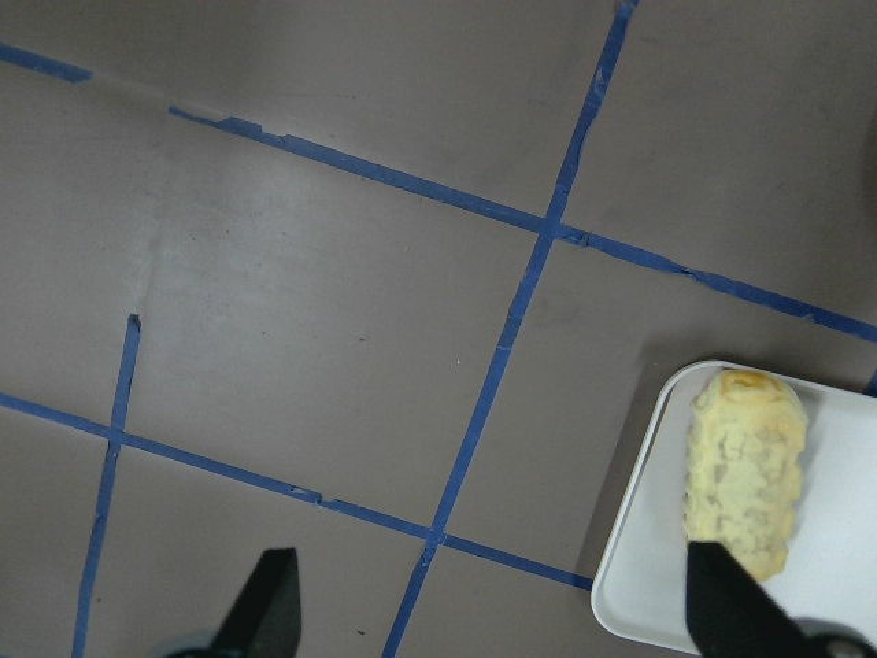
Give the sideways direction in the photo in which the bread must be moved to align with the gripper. left
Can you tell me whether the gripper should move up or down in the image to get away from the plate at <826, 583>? up
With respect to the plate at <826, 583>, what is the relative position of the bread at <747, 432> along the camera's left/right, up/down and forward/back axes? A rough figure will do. left by 94mm; up by 121mm; back by 74mm
